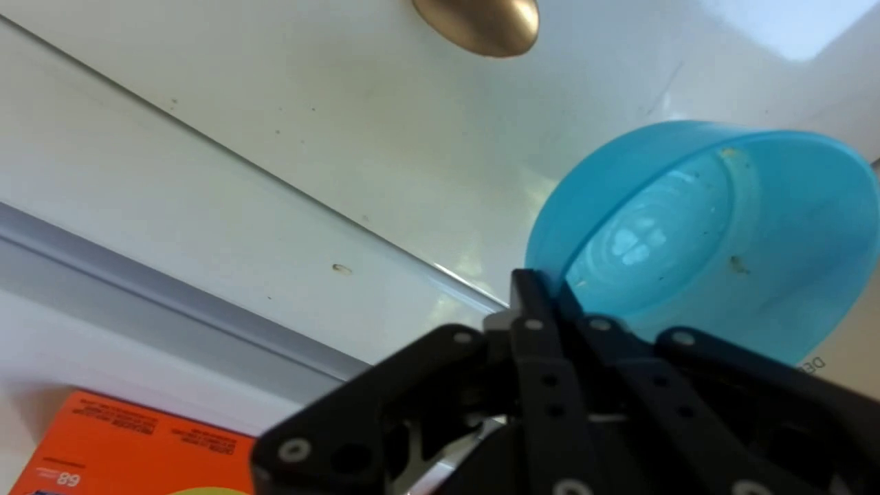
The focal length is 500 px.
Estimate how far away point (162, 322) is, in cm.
31.9
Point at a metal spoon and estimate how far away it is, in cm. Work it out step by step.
Location: (490, 26)
Endpoints: (434, 28), (537, 28)
Size in the image = 537 - 434 = 103 px
True size ≈ 3.7 cm
Depth = focal length × true size / size in the image = 500 × 3.7 / 103 = 18.0 cm
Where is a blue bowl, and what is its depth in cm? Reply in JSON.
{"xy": [707, 225], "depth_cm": 19.8}
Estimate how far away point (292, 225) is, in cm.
25.5
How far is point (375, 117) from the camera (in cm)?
22.1
